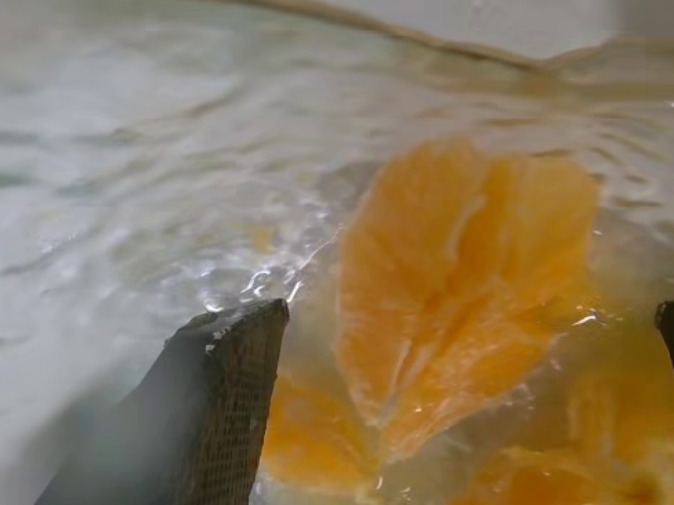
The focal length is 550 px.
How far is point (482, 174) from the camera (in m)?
0.080
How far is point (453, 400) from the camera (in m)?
0.095
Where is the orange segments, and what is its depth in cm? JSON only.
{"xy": [459, 289], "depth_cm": 8.6}
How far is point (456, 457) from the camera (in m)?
0.104
